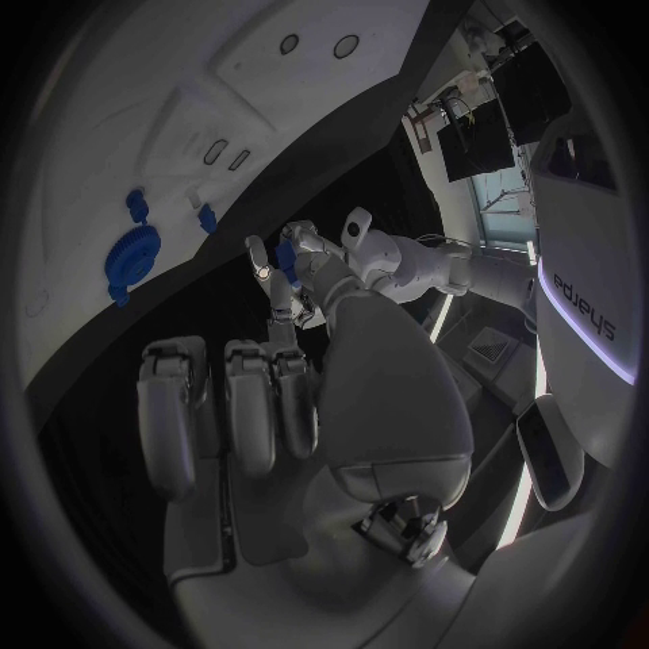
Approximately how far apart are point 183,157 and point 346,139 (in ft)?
1.058

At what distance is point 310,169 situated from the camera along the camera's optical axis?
0.335 metres

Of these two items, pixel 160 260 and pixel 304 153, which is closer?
pixel 160 260

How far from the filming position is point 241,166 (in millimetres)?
156

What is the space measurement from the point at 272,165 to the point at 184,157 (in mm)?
161

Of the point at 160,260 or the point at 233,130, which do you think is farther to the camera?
the point at 160,260

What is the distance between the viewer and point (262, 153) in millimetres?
167

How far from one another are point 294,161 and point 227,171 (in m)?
0.151

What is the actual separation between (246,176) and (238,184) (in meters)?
0.014

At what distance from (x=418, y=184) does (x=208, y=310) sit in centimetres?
191.1

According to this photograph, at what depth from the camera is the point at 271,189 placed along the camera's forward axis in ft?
0.990

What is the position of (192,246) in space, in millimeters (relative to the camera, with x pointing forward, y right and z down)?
(240, -202, -98)

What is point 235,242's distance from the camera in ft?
1.416

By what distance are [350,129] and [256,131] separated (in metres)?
0.218

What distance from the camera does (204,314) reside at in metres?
0.636

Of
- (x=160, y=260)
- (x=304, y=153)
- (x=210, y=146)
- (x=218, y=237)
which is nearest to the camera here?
(x=210, y=146)

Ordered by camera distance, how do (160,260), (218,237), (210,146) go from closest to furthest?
(210,146), (160,260), (218,237)

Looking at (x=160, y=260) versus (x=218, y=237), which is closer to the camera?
(x=160, y=260)

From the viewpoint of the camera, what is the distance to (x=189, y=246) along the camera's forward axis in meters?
0.231

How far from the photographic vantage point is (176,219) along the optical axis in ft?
0.488

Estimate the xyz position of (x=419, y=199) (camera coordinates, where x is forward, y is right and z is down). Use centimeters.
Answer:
(144.3, 96.9, -95.5)

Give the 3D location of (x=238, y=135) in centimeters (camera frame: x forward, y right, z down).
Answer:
(11.3, -6.8, -12.6)

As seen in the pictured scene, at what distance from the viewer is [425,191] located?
4.916 feet
